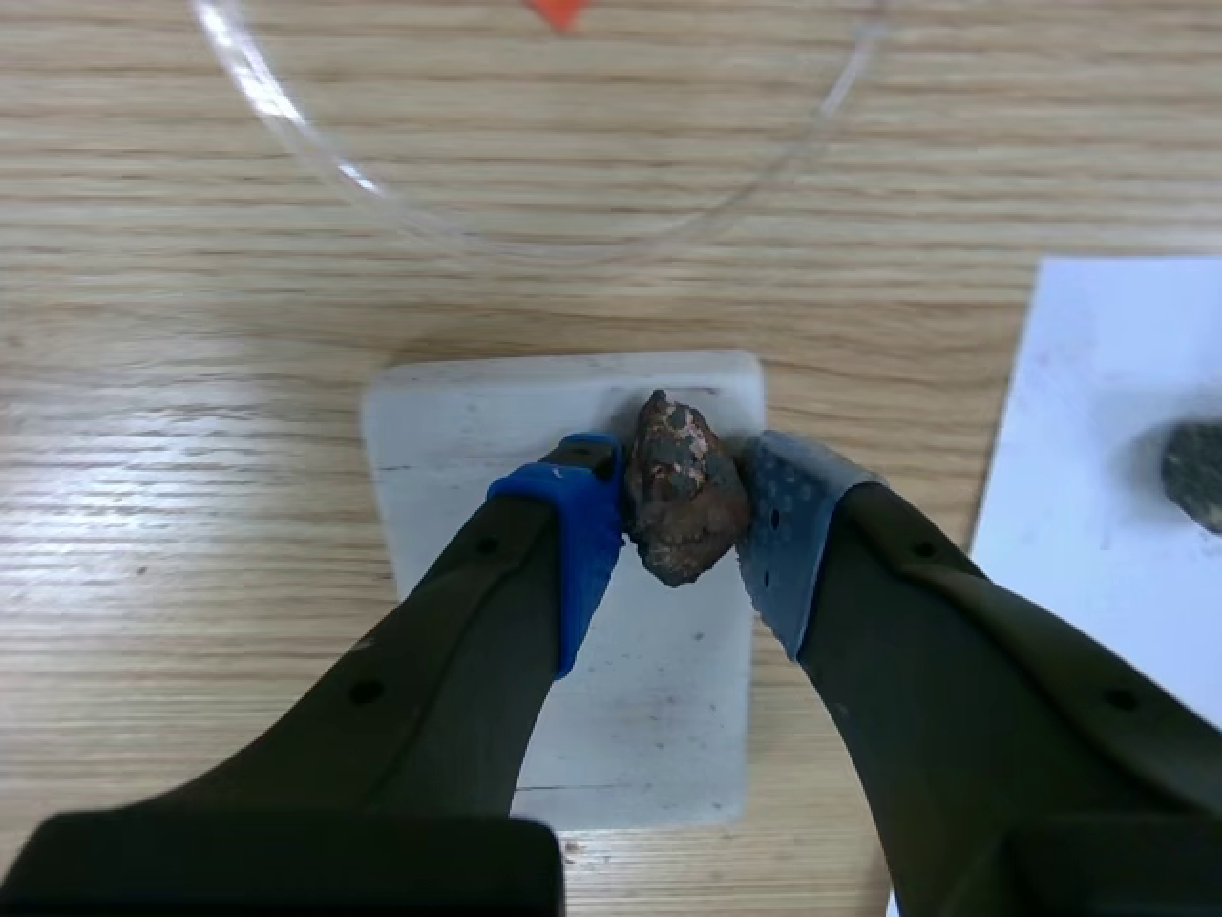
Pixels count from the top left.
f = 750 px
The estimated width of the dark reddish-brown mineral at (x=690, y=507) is 19 mm.
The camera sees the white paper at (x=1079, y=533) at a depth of 136 mm.
